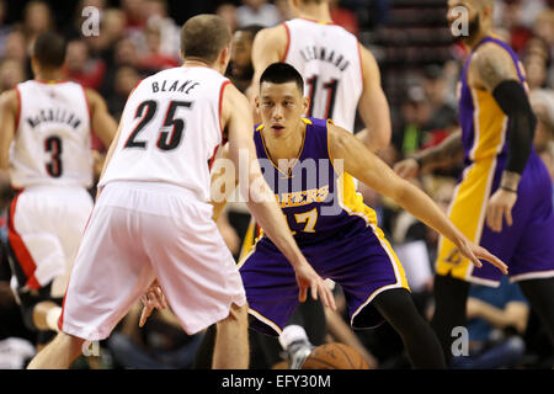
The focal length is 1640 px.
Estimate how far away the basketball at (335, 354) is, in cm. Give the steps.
Edge pixels: (301, 366), (370, 366)
Real span ≈ 33.3 cm
Span in pixels = 370 − 301 = 69 px
Distance from the camera = focal length × real span ÷ span in pixels = 1640 × 33.3 ÷ 69 = 791.5 cm
